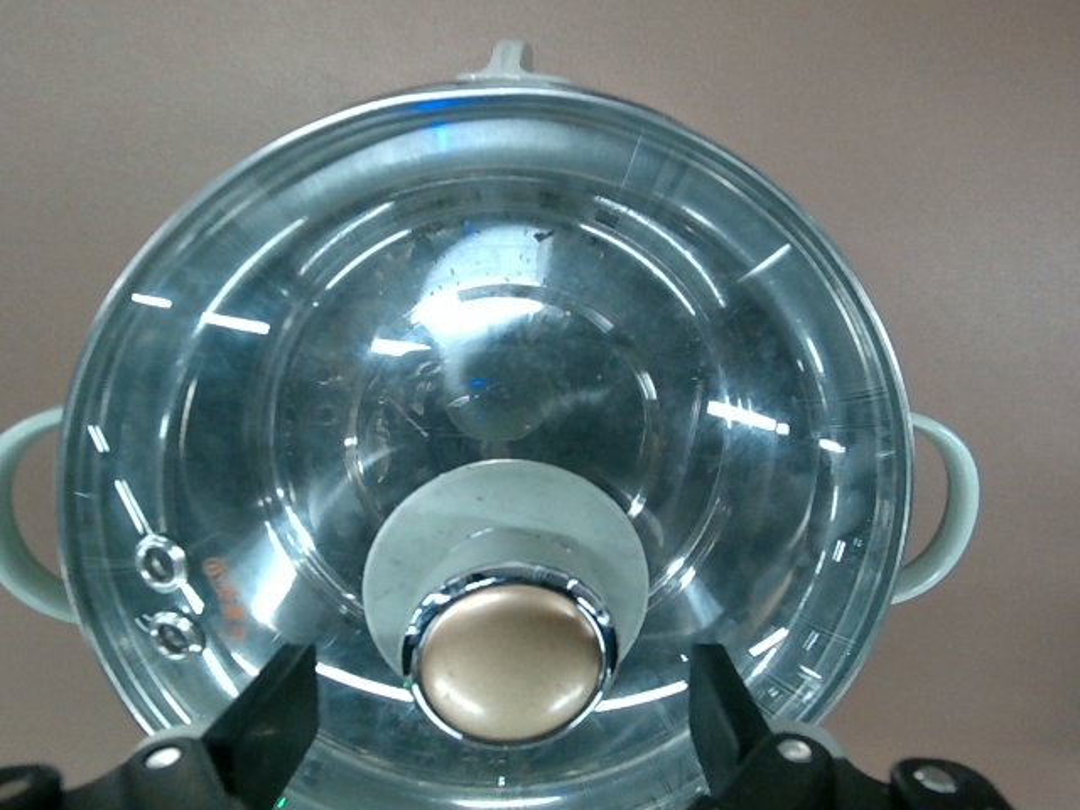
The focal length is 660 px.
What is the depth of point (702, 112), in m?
0.292
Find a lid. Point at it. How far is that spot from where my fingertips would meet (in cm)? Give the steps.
Where the fingertips would meet: at (504, 659), depth ≈ 16.4 cm
Lid: at (463, 274), depth ≈ 17.7 cm
Forward = object depth − fingertip depth = 17.7 − 16.4 = 1.3 cm
Right of the fingertips ≈ -1.2 cm
Down from the fingertips ≈ -10.0 cm
Distance = √(forward² + right² + down²) = √(1.3² + (-1.2)² + (-10.0)²) = 10.2 cm
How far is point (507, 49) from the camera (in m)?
0.275
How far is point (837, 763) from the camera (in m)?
0.103
